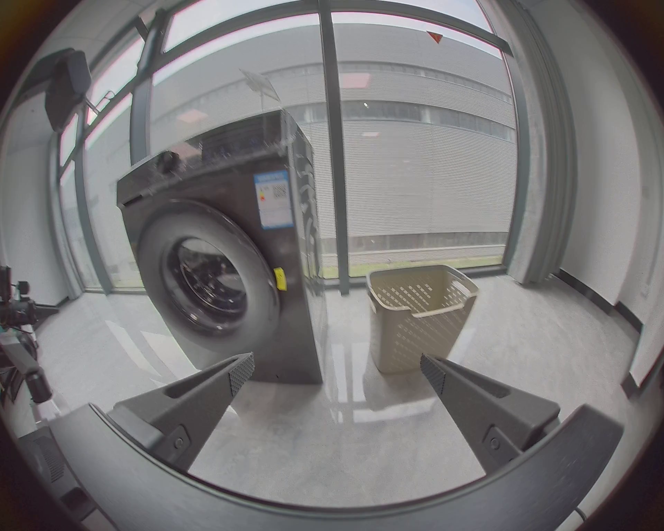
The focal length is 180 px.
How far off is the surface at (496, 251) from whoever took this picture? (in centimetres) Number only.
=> 122
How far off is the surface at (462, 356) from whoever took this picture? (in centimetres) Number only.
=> 63
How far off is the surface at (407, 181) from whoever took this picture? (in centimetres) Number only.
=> 101
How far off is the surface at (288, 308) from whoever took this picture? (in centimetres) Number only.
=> 44
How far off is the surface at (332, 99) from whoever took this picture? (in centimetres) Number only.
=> 71
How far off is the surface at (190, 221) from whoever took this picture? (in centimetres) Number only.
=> 35
